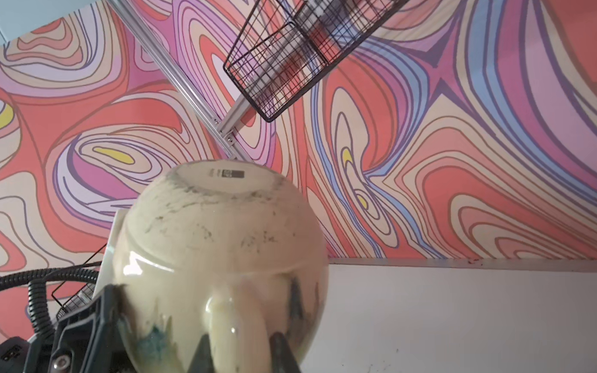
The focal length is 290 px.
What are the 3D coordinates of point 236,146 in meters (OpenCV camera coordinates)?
(-0.185, -0.110, 0.815)

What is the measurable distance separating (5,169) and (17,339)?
0.58 meters

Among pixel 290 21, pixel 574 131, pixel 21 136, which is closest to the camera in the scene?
pixel 574 131

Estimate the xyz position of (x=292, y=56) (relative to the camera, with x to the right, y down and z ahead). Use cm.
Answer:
(-1.4, -20.9, 50.0)

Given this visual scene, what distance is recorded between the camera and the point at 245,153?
837 mm

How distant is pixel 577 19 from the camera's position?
13.07 inches

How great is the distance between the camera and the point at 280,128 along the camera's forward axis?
0.68 m

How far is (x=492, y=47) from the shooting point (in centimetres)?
37.8

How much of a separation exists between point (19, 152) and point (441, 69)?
82.5 cm

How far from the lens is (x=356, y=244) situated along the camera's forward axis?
30.15 inches

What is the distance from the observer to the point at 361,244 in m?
0.75

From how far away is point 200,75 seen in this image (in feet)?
2.40

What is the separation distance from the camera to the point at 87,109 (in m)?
0.64

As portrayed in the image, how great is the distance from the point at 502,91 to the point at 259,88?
36.5 centimetres

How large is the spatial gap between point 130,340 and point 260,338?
6.1 cm

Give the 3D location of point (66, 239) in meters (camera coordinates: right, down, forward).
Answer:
(-0.525, 0.113, 0.562)

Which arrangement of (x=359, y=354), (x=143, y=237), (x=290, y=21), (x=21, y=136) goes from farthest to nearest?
(x=21, y=136) > (x=359, y=354) > (x=290, y=21) > (x=143, y=237)

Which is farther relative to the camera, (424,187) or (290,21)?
(424,187)

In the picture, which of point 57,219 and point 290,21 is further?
point 57,219

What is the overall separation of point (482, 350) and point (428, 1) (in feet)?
1.32

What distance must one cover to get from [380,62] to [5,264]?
2.626 feet

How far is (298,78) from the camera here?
0.54 meters

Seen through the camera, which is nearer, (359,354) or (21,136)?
(359,354)
